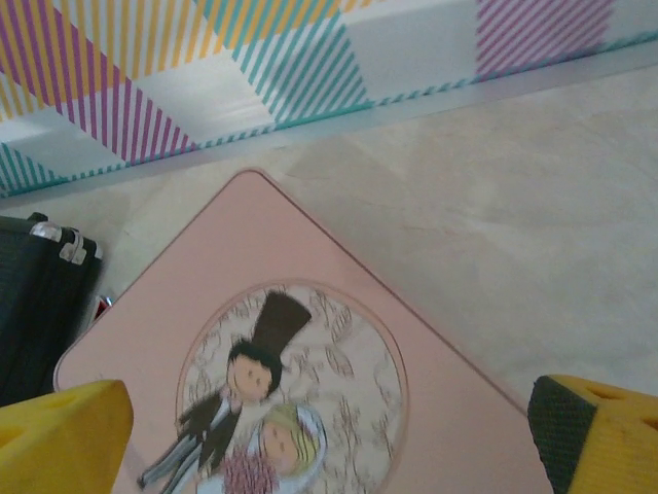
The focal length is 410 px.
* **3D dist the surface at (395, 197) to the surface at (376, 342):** 14.4 centimetres.
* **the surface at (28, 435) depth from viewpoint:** 6.8 centimetres.
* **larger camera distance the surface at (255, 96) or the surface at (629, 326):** The surface at (255, 96).
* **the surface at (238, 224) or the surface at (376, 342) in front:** The surface at (376, 342).
